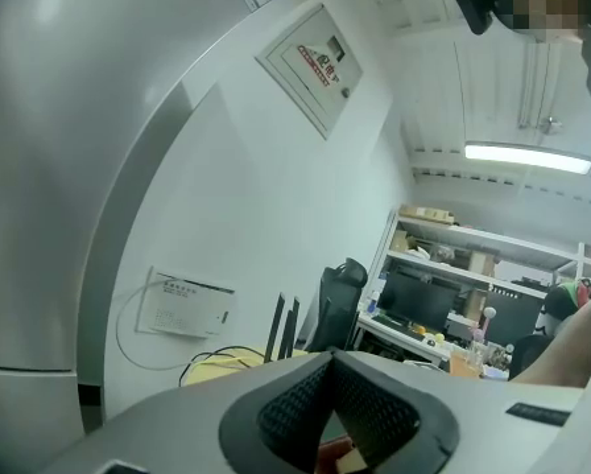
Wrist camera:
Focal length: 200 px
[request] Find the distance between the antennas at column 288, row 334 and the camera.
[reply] 26.8 centimeters
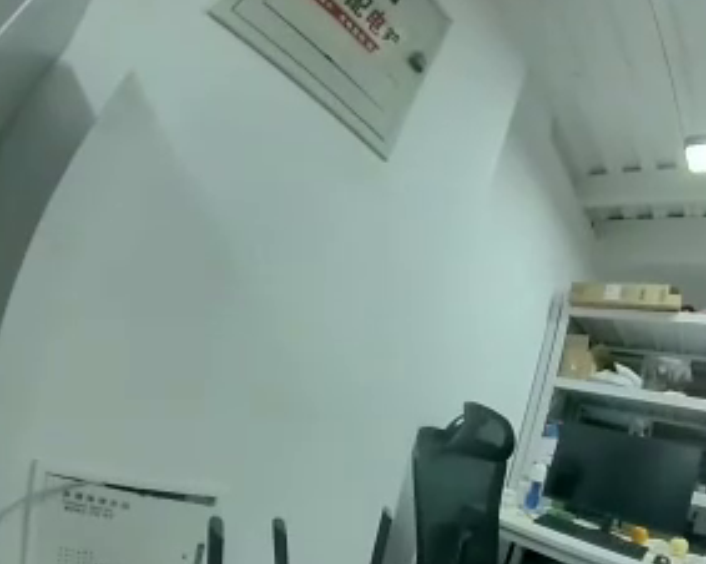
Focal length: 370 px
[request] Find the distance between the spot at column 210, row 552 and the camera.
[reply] 20.5 centimeters
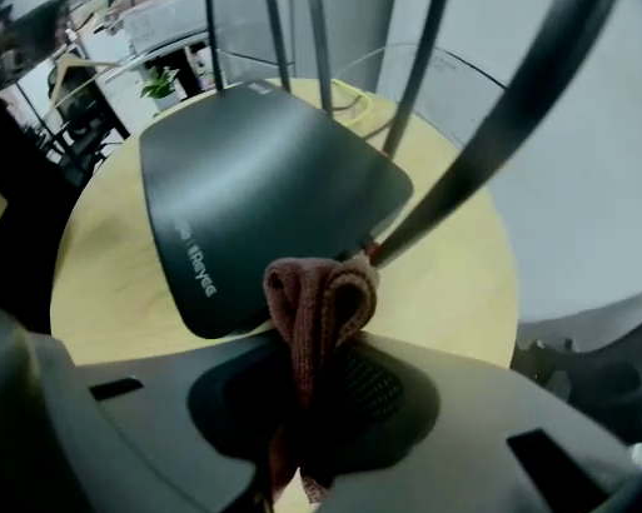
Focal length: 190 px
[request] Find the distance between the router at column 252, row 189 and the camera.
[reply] 11.3 centimeters
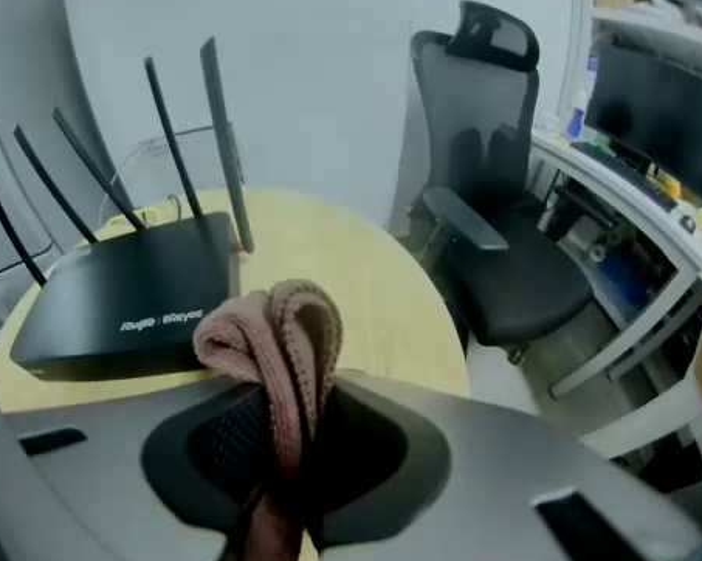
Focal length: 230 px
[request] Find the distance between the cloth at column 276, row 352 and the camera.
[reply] 8.5 centimeters
